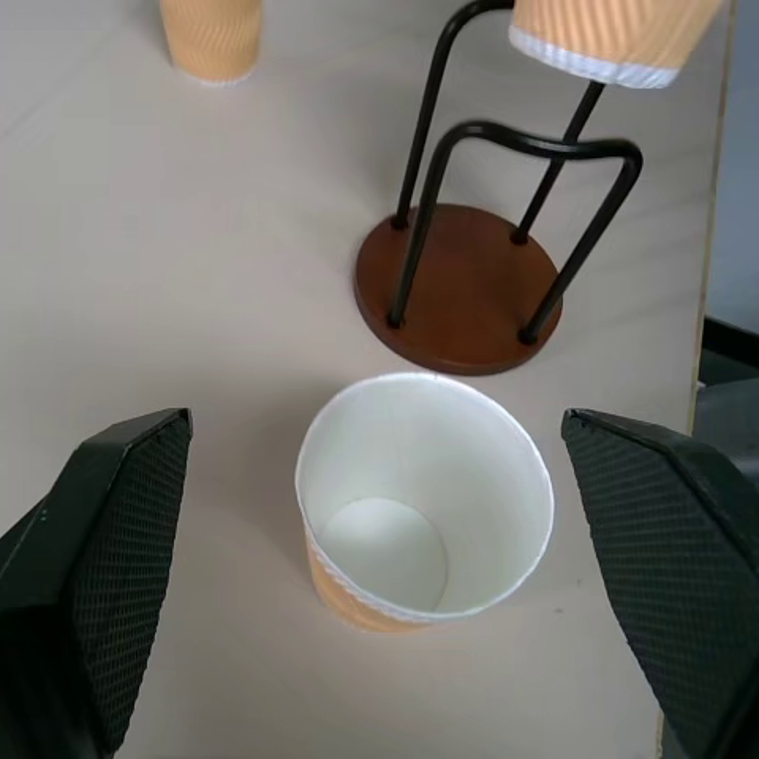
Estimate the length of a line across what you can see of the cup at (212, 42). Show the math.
Actual size ≈ 5.5 cm
Edge pixels: (168, 42), (258, 42)
Size in pixels = 258 − 168 = 90 px
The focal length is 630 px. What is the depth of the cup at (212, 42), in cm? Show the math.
Distance from the camera = focal length × actual size / size in pixels = 630 × 5.5 / 90 = 38.5 cm
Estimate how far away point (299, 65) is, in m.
0.408
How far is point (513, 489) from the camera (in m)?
0.196
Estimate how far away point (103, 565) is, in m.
0.068
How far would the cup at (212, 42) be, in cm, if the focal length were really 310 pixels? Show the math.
Distance from the camera = focal length × actual size / size in pixels = 310 × 5.5 / 90 = 18.9 cm
